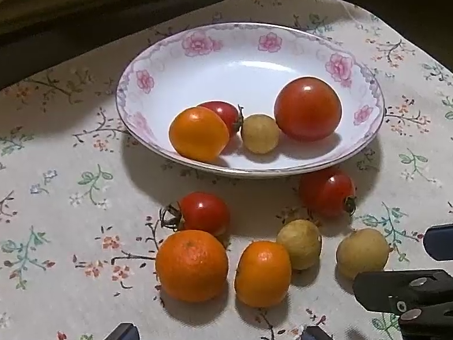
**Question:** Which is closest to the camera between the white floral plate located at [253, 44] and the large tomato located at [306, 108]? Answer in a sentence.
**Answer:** It's the large tomato.

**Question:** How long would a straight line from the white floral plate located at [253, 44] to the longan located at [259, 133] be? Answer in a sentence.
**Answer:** That's roughly 12.0 cm.

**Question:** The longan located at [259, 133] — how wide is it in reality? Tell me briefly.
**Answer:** Just about 2.5 cm.

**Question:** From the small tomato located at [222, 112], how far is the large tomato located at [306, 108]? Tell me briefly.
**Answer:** Best guess: 5.4 cm.

